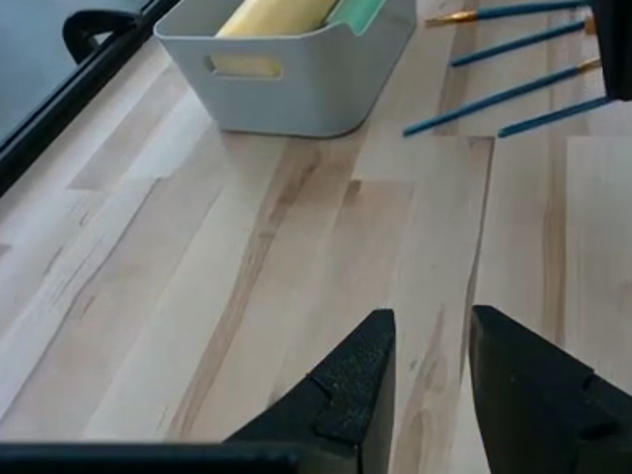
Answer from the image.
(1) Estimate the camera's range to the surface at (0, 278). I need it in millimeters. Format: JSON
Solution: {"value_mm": 367}
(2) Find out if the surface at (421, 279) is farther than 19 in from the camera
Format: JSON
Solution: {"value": false}
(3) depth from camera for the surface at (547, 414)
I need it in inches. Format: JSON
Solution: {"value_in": 2.5}
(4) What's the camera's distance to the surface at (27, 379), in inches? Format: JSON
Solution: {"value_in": 12.0}
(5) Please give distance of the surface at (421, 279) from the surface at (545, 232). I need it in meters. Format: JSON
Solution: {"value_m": 0.072}
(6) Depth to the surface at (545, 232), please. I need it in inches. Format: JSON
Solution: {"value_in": 10.7}
